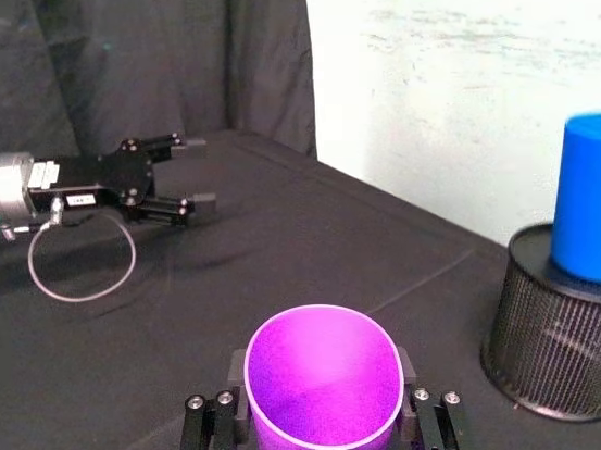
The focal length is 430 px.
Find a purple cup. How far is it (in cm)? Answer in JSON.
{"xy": [324, 377], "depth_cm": 17.0}
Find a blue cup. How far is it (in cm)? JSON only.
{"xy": [595, 230], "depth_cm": 22.5}
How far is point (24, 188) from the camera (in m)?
0.341
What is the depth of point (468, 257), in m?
0.432
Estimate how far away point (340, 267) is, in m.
0.433
